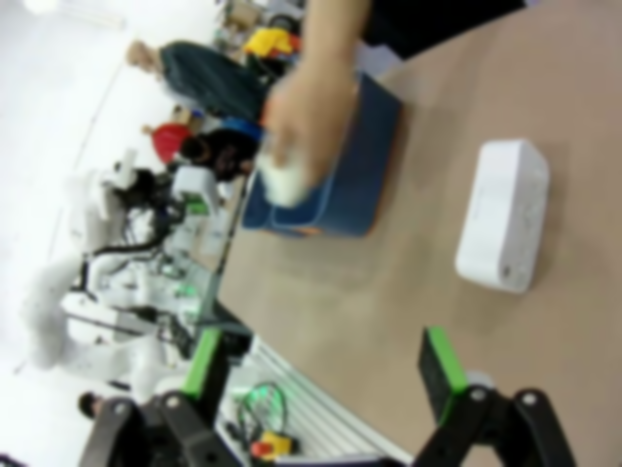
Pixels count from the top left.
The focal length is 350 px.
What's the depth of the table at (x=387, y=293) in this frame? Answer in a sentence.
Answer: Its depth is about 0.47 m.
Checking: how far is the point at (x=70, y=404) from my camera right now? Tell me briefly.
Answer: 2.98 m or so.
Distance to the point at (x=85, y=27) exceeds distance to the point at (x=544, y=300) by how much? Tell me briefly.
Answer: Just about 3.22 m.
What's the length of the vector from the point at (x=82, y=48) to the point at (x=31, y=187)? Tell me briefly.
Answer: Approximately 1.98 m.
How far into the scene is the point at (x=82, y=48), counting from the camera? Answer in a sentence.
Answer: I'd estimate 3.55 m.
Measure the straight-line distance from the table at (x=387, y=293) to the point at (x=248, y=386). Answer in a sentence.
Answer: It's about 0.73 m.
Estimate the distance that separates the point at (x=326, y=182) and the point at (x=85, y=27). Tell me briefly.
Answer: Around 5.10 m, point to point.
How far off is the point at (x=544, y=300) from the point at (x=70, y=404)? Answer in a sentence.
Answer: I get 4.37 m.
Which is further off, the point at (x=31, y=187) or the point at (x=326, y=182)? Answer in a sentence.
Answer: The point at (x=31, y=187) is the more distant one.
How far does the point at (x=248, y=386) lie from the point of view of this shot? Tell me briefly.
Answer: 1.02 m from the camera.
